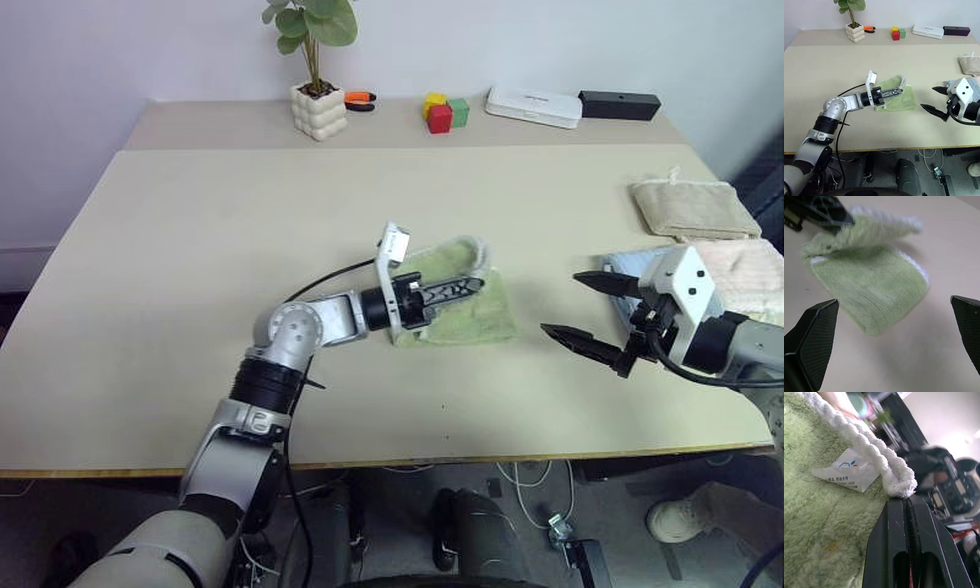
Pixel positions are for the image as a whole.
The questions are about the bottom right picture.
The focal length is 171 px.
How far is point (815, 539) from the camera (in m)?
0.084
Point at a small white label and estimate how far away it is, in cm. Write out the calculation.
Location: (845, 475)
Opposite edges: (836, 483), (861, 456)
Size in the image = √((861 − 836)² + (483 − 456)²) = 37 px
Actual size ≈ 2.4 cm
Distance = focal length × actual size / size in the image = 171 × 2.4 / 37 = 11.1 cm
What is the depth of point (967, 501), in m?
0.204
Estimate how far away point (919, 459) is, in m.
0.198
